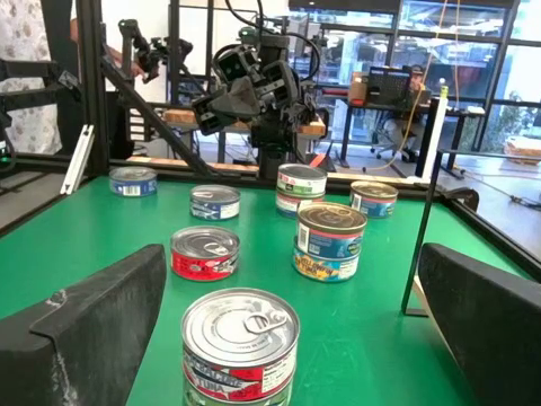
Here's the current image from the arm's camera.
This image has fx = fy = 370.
Forward distance along the tool axis, fingertips to the silver-lidded can located at column 241, row 327? Use inches.
Answer:
4.8
The red-sided can located at column 204, row 246: how far in front of the fingers, along the direction the hand points? Use inches.
Answer:
11.8
What left-right and up-down translation of the end effector aligns it with the silver-lidded can located at column 241, row 327, leaving depth alone? Use inches. Positive means right and up.
Answer:
[-1.0, -4.9]
Where's the red-sided can located at column 204, row 246 relative to the claw, left or right?
Answer:
left
